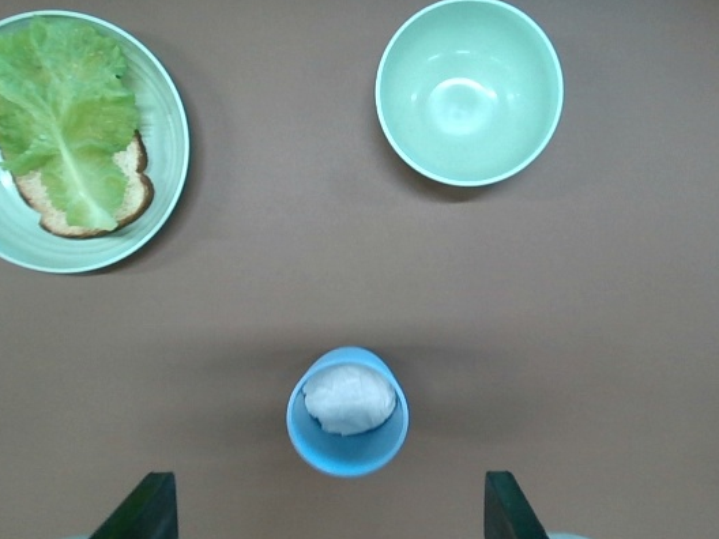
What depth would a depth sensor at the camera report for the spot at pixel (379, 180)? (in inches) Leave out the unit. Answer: 17.1
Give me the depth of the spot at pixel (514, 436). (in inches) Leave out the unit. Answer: 17.4
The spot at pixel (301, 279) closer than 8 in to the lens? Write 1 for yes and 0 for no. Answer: 0
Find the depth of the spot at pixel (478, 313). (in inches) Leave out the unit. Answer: 17.3
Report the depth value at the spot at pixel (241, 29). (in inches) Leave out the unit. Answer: 16.9
